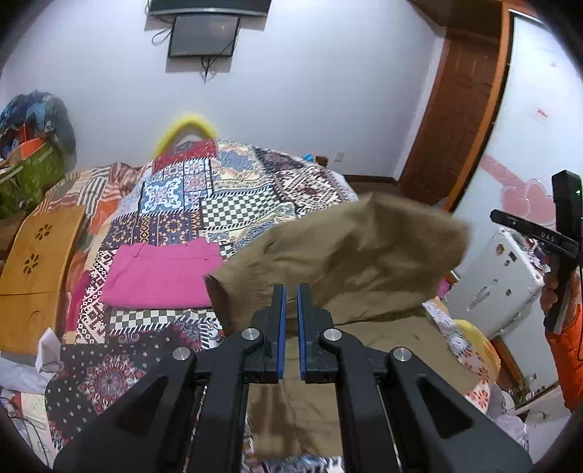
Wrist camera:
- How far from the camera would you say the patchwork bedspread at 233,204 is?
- ~58.0 centimetres
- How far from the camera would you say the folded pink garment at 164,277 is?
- ~35.7 centimetres
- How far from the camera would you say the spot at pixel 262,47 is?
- ~104.8 centimetres
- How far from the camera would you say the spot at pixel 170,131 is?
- ~118.4 centimetres
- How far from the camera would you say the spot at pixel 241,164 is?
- ~69.0 centimetres
